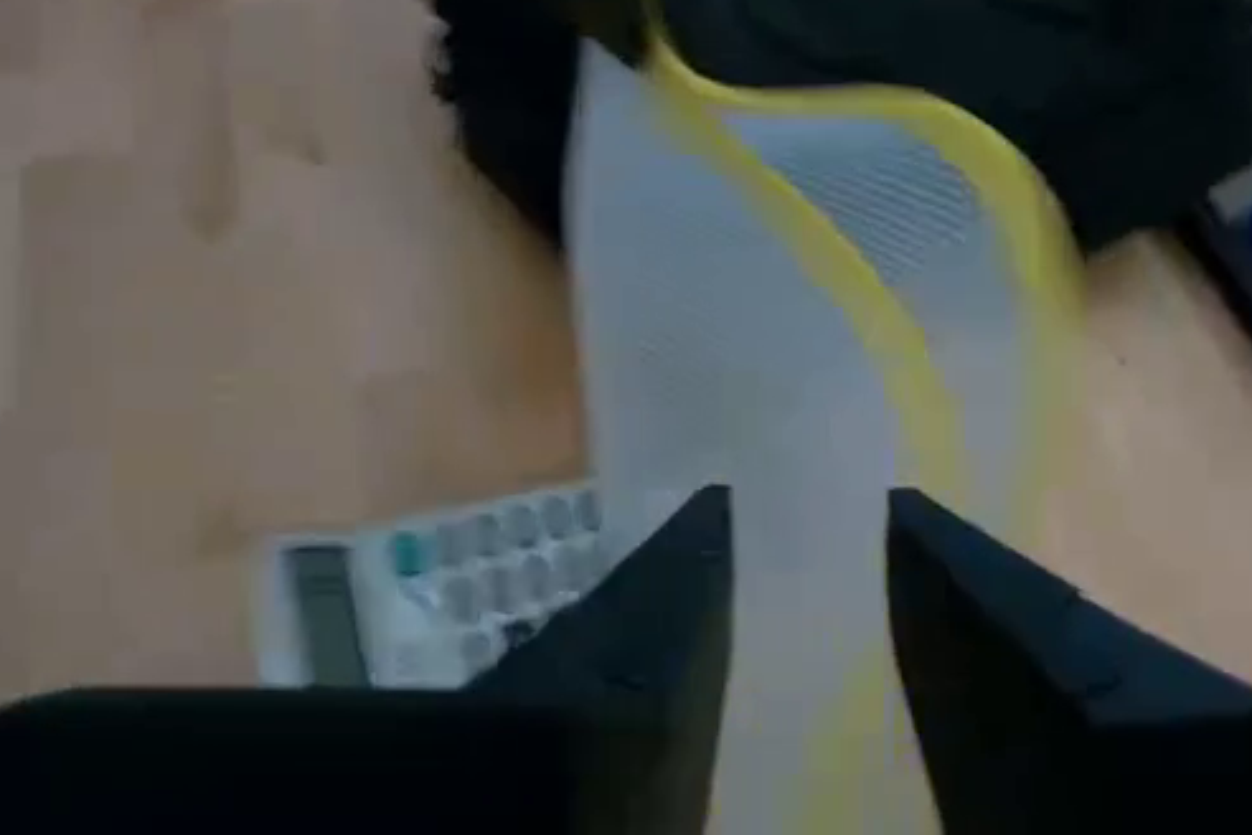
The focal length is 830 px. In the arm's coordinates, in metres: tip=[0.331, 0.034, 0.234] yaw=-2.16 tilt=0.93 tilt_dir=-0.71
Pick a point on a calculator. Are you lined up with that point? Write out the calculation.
Calculator: pixel (407, 597)
Spot straight below the gripper: (654, 768)
Offset right in the picture ≈ -0.100 m
Offset up in the picture ≈ 0.058 m
Picture right, in the arm's axes = (cos(yaw), sin(yaw)) = (cos(-2.16), sin(-2.16)) = (-0.556, -0.831)
Picture up, in the arm's axes = (-sin(yaw), cos(yaw)) = (0.831, -0.556)
Move = offset right * picture right + offset up * picture up = -0.100 * (-0.556, -0.831) + 0.058 * (0.831, -0.556) = (0.104, 0.051) m
Goal = tip + move = (0.331, 0.034) + (0.104, 0.051) = (0.435, 0.085) m
Length of the move = sqrt(0.104^2 + 0.051^2) = 0.116 m
Lined up (within 0.02 m)? 0.116 >= 0.02, so no
